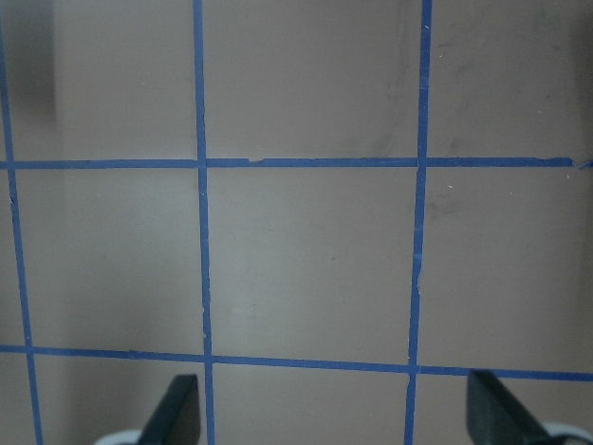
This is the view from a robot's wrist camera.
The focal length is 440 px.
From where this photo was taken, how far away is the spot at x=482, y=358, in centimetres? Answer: 49.8 centimetres
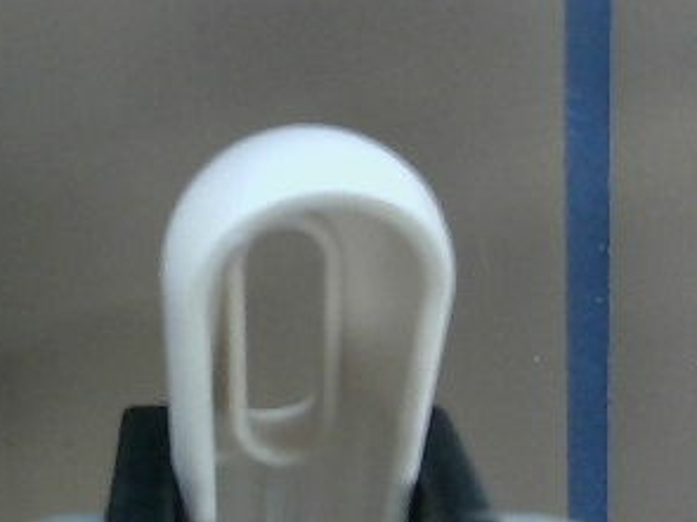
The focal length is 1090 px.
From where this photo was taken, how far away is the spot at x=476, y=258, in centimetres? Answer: 23.4 centimetres
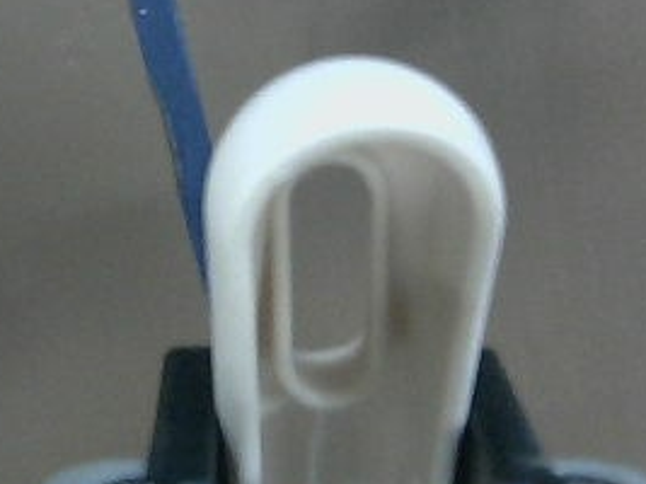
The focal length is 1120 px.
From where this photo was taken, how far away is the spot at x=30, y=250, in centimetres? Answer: 24.4 centimetres
